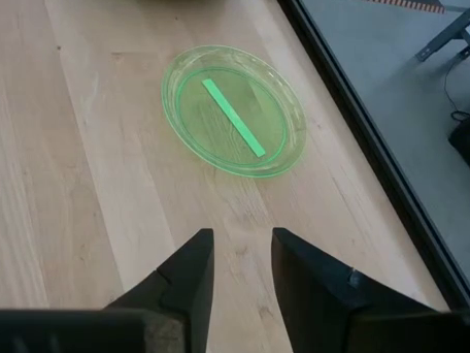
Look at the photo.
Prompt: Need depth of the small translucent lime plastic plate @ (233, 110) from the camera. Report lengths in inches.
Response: 13.5 inches

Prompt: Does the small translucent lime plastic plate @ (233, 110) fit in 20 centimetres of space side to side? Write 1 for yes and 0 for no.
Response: 1

